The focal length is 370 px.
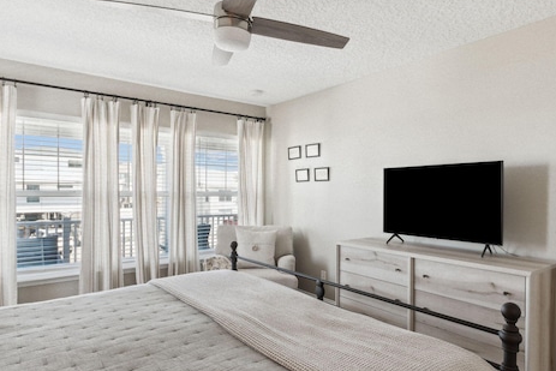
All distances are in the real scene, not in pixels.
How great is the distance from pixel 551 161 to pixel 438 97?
1.03 metres

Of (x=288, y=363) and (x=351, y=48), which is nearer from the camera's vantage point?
(x=288, y=363)

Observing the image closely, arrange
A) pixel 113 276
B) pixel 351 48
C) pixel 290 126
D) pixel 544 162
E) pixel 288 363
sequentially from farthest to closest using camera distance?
pixel 290 126 > pixel 113 276 > pixel 351 48 > pixel 544 162 > pixel 288 363

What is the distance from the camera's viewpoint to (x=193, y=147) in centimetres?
439

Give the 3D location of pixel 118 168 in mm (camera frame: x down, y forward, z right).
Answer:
(-166, 3933, -1640)

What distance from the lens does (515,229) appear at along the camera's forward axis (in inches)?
98.3

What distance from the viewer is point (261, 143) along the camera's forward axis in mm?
4975

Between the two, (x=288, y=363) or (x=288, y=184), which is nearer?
(x=288, y=363)

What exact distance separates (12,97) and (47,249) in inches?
57.0

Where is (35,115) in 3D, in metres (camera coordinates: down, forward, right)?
(-0.66, 3.70, -2.30)

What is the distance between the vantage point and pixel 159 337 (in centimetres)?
163

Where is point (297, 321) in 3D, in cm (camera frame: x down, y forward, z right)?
(65, 171, 9)

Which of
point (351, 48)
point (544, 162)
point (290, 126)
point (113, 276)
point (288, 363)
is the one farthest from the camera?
point (290, 126)

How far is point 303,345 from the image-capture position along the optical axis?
145cm

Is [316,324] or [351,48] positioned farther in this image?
[351,48]

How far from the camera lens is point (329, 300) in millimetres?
3996

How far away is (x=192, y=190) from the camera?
4.37 meters

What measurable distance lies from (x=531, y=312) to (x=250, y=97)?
12.3 ft

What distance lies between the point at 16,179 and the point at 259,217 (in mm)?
2612

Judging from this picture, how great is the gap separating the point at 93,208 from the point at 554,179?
3930mm

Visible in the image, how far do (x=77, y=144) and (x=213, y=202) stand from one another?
1600 millimetres

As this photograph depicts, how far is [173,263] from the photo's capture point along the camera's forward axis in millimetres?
4157

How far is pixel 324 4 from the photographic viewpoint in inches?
91.8
